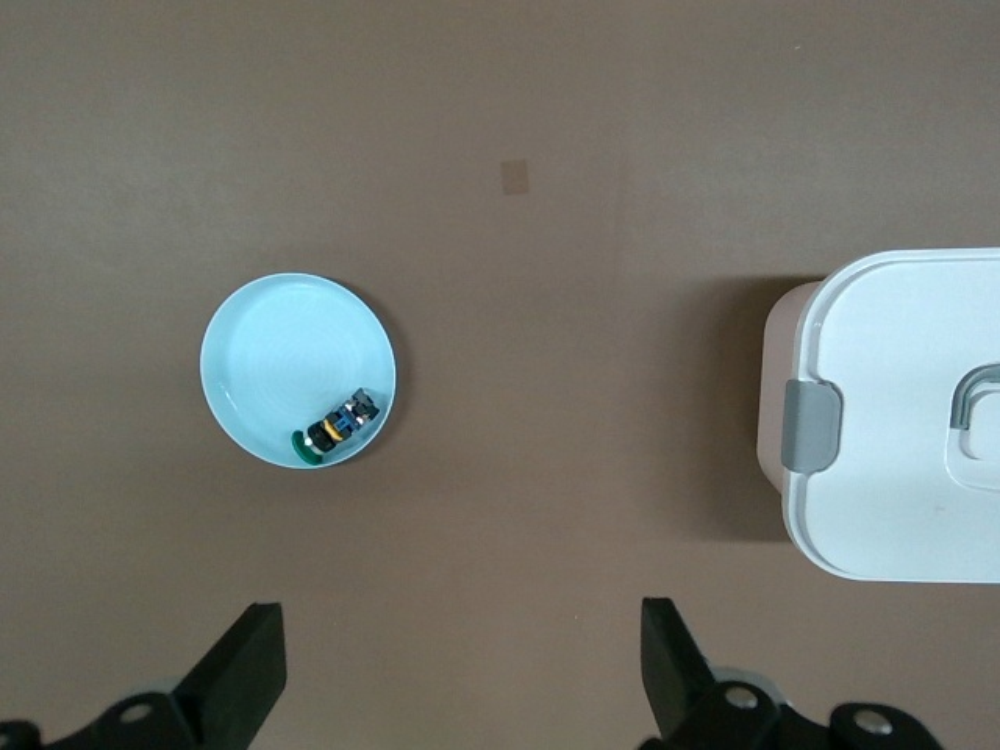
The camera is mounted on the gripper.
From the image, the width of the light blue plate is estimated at 19 cm.
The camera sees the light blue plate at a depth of 58 cm.
